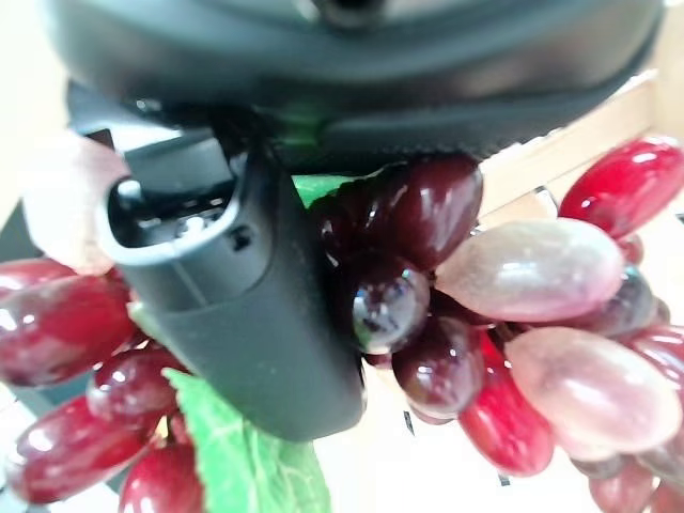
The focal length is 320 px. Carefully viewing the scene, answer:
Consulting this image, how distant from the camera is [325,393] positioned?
7.5cm

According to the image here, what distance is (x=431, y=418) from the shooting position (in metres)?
0.099

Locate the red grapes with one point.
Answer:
[533,332]

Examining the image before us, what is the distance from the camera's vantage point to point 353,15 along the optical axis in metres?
0.038

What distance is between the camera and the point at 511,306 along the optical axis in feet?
0.243

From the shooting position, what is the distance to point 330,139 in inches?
2.40

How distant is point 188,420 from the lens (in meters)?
0.073

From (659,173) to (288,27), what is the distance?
95 millimetres

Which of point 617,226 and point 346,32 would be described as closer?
point 346,32

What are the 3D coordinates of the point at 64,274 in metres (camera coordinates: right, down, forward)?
(-0.072, 0.002, 0.084)

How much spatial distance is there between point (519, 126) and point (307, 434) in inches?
3.27

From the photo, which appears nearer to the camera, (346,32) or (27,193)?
(346,32)

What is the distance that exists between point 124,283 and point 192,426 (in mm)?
42

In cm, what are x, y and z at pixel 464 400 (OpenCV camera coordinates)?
(3.0, 3.3, 7.8)

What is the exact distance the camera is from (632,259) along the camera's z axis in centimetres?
8.9

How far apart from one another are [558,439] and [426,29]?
0.327 ft

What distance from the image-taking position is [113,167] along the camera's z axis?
0.228 feet
